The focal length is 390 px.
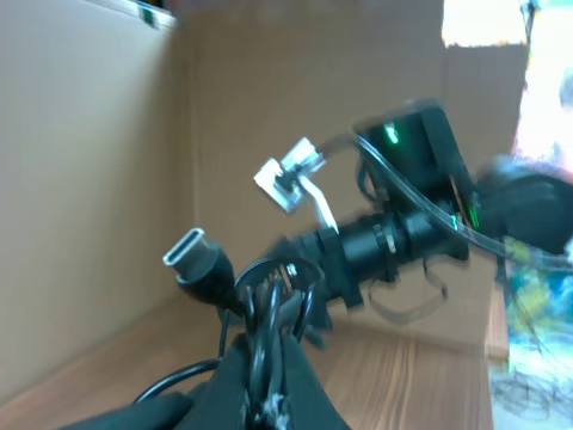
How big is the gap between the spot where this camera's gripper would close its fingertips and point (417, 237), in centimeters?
24.0

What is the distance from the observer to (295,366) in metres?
0.075

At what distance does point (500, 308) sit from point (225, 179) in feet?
2.559

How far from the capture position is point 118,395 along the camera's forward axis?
2.310 ft

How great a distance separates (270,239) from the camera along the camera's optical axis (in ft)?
3.492

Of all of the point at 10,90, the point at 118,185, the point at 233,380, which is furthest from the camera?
the point at 118,185

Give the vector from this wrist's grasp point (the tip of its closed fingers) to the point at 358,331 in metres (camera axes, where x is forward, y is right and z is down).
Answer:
(0.861, 0.181, 0.252)

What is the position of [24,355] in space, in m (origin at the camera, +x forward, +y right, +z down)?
(0.713, -0.505, 0.270)

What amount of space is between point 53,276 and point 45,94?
0.352 metres

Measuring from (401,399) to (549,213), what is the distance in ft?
1.862

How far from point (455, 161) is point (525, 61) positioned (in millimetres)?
551

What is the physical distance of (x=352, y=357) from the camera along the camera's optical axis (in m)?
0.847

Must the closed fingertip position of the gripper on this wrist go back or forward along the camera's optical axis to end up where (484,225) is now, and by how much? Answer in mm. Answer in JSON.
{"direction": "forward", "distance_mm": 199}

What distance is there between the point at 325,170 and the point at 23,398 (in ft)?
2.558

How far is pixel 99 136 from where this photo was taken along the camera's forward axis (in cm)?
80.8

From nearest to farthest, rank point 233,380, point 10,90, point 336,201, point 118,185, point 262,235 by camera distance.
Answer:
point 233,380
point 10,90
point 118,185
point 336,201
point 262,235

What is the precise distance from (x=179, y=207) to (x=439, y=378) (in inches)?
29.97

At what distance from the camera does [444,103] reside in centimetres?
78.9

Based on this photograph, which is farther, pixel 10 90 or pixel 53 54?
pixel 53 54

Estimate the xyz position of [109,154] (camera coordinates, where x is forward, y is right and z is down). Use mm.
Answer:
(837, -394, -134)

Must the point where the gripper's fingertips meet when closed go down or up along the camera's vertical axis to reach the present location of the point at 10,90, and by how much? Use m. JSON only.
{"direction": "up", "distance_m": 0.247}

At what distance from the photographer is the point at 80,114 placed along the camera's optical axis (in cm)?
75.9

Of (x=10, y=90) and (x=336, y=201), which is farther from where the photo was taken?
(x=336, y=201)

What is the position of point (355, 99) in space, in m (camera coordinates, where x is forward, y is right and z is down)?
(0.864, 0.150, -0.255)

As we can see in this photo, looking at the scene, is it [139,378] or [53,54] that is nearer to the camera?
[53,54]

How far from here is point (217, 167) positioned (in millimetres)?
1074

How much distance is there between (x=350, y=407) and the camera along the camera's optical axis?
70.3 centimetres
